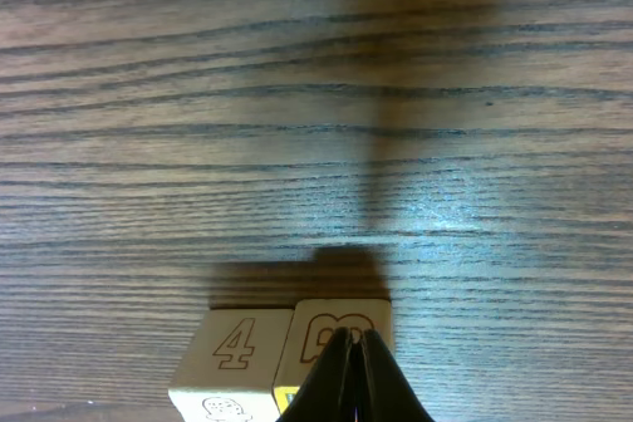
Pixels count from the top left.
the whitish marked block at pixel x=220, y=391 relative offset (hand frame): left by 35 millimetres, down by 19 millimetres and forward by 5 millimetres
